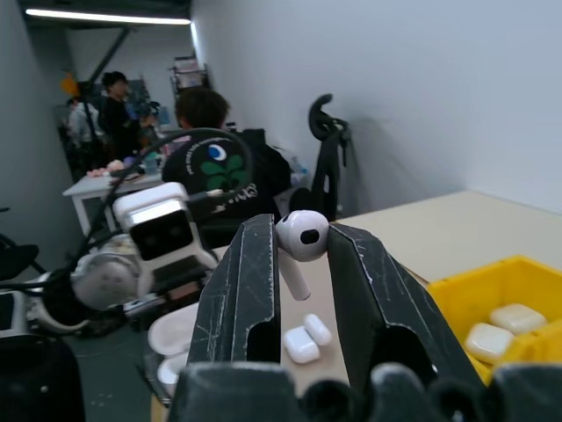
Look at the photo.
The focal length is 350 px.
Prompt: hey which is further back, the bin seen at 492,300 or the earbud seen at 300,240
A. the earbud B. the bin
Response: B

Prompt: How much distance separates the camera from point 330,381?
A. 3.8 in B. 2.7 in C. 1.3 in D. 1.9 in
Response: D

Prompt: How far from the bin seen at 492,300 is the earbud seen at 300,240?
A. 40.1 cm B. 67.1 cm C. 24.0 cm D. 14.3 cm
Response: A

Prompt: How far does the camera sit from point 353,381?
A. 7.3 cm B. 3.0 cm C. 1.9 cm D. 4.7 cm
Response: A

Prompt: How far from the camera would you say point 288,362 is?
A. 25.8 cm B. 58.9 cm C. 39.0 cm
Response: C

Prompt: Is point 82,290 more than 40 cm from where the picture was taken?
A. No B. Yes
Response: A

